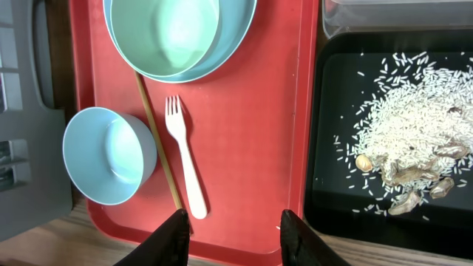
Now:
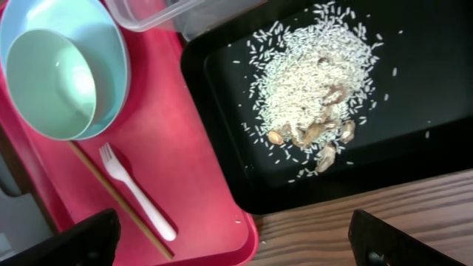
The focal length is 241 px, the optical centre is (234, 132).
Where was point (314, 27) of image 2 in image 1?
[461, 74]
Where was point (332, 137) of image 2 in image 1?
[421, 187]
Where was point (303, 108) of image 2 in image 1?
[411, 148]
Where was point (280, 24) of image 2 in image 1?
[426, 56]
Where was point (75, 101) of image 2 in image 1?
[161, 40]
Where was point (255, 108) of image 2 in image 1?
[356, 126]
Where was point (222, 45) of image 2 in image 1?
[354, 51]
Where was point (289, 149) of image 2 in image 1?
[370, 180]
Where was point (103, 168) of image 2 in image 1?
[160, 117]
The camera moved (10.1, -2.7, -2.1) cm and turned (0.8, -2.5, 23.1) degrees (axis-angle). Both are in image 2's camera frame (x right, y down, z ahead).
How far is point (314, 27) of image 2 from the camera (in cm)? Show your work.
In image 1: (461, 74)
Lens distortion: small
Corrected for the turn = (461, 74) rotated by (-0.8, 2.5, -23.1) degrees = (437, -14)
Disparity in x = 437 - 314 = 123 px
Pixels from centre = 437 - 234 = 203 px
Depth = (focal length * move right - pixels from centre * move ahead) / disparity = (241 * 10.1 - 203 * (-2.1)) / 123 = (2434.1 - (-426.3)) / 123 = 2860.4 / 123 = 23.3 cm
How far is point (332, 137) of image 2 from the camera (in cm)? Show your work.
In image 1: (421, 187)
Lens distortion: small
Corrected for the turn = (421, 187) rotated by (-0.8, 2.5, -23.1) degrees = (446, 110)
Disparity in x = 446 - 332 = 114 px
Pixels from centre = 446 - 234 = 212 px
Depth = (focal length * move right - pixels from centre * move ahead) / disparity = (241 * 10.1 - 212 * (-2.1)) / 114 = (2434.1 - (-445.2)) / 114 = 2879.3 / 114 = 25.3 cm
